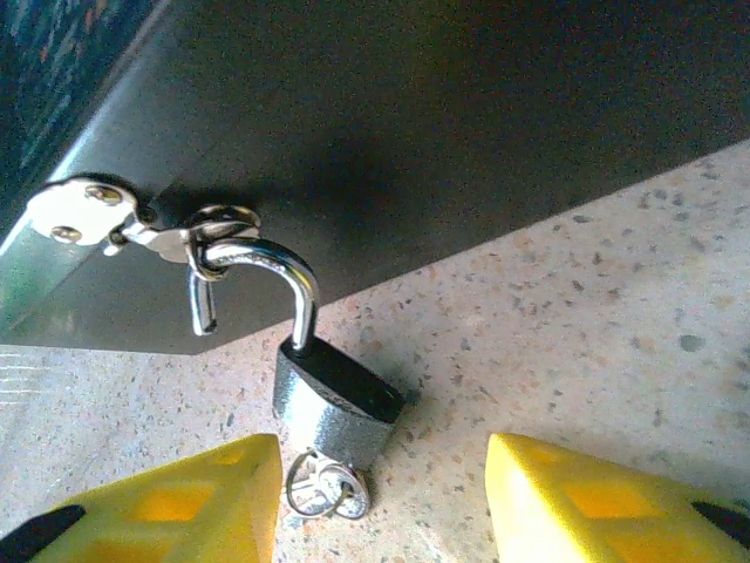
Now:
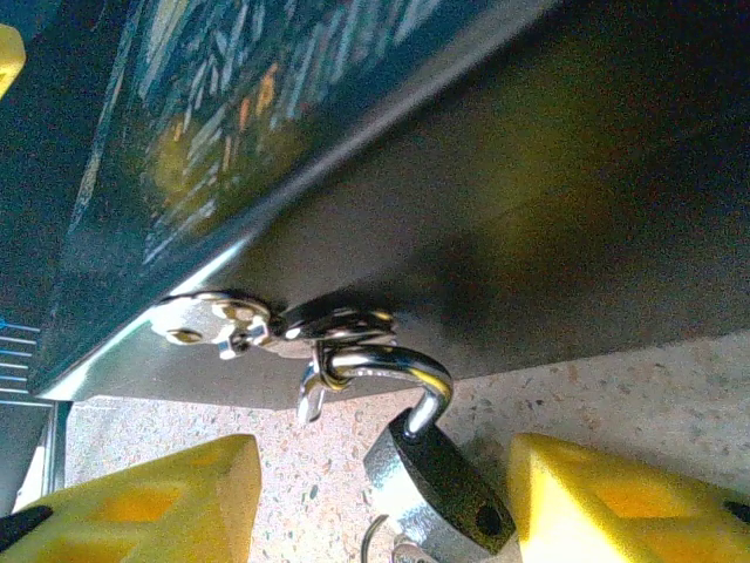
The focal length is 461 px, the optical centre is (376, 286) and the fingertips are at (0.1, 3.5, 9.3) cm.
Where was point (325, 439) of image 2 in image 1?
[237, 371]
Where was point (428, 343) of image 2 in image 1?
[292, 240]
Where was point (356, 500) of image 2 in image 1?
[267, 417]
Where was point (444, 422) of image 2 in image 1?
[333, 335]
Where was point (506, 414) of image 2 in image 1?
[384, 317]
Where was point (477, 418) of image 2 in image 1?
[362, 325]
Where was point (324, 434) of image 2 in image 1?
[236, 368]
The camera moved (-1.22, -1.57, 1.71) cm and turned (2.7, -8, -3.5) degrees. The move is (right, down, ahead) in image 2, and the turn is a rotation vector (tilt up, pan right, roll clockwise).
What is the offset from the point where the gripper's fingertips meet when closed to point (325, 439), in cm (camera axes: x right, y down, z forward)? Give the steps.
Same point in image 1: (237, 371)
Lens distortion: small
Corrected for the turn = (237, 371) rotated by (-2.7, 8, 3.5) degrees = (298, 384)
Parallax in y = 384 − 439 = -55 px
Pixels from centre = 384 − 286 = 98 px
Depth = (focal length × move down − pixels from centre × move ahead) ÷ parallax = (461 × (-1.57) − 98 × 1.71) ÷ (-55) = (-723.77 − 167.58) ÷ (-55) = -891.35 ÷ (-55) = 16.2 cm
Right of the camera = (x − centre x) × depth ÷ focal length = (325 − 376) × 16.2 ÷ 461 = -1.8 cm
Down from the camera = (y − centre y) × depth ÷ focal length = (439 − 286) × 16.2 ÷ 461 = 5.4 cm
From the fingertips = (right, down, depth) − fingertips = (-1.8, 5.4, 16.2) − (0.1, 3.5, 9.3) = (-1.9, 1.9, 6.9) cm
Would closing now pinch that exact spot? no
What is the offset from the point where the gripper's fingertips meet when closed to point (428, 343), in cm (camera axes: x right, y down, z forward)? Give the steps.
Same point in image 1: (292, 240)
Lens distortion: small
Corrected for the turn = (292, 240) rotated by (-2.7, 8, 3.5) degrees = (360, 259)
Parallax in y = 259 − 343 = -84 px
Pixels from centre = 259 − 286 = -27 px
Depth = (focal length × move down − pixels from centre × move ahead) ÷ parallax = (461 × (-1.57) − (-27) × 1.71) ÷ (-84) = (-723.77 − (-46.17)) ÷ (-84) = -677.6 ÷ (-84) = 8.1 cm
Right of the camera = (x − centre x) × depth ÷ focal length = (428 − 376) × 8.1 ÷ 461 = 0.9 cm
Down from the camera = (y − centre y) × depth ÷ focal length = (343 − 286) × 8.1 ÷ 461 = 1.0 cm
From the fingertips = (right, down, depth) − fingertips = (0.9, 1.0, 8.1) − (0.1, 3.5, 9.3) = (0.8, -2.5, -1.2) cm
Would closing now pinch that exact spot? no
